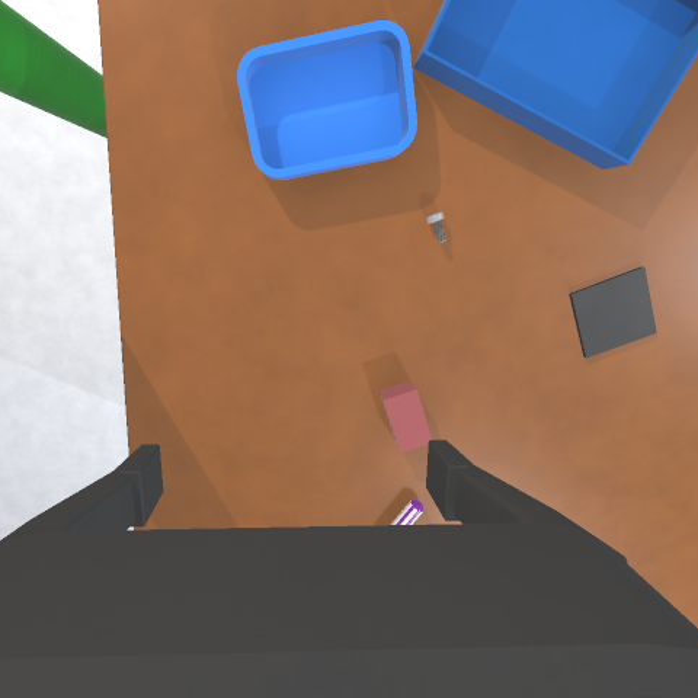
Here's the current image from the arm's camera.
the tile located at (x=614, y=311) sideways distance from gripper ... Right: 325 millimetres.
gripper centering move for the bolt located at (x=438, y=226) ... Right: 137 millimetres and up: 101 millimetres.
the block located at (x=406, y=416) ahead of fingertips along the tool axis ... 277 millimetres.
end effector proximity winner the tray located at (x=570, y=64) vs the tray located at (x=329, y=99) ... The tray located at (x=329, y=99).
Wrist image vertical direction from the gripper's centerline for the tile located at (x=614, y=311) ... Up.
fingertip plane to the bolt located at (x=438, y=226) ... 279 millimetres.
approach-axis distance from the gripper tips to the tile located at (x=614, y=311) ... 287 millimetres.
